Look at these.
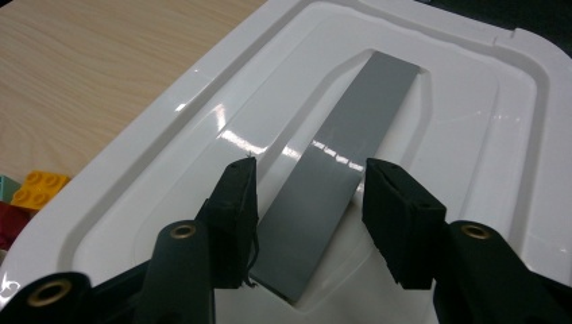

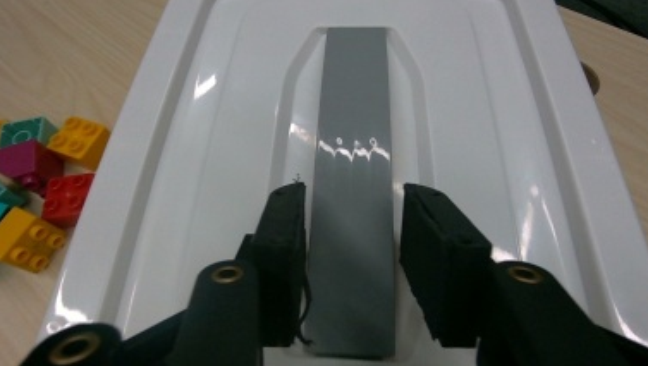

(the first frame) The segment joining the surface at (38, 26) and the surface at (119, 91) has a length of 0.172 meters.
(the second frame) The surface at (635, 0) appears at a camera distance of 1.278 meters.
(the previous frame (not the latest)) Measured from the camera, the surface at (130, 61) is 0.337 meters away.
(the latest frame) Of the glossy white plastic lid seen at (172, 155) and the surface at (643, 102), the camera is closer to the glossy white plastic lid seen at (172, 155).
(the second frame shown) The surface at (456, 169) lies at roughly 0.167 meters from the camera.
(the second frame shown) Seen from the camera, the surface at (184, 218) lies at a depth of 0.161 meters.
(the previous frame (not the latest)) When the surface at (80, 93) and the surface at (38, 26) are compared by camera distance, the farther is the surface at (38, 26).
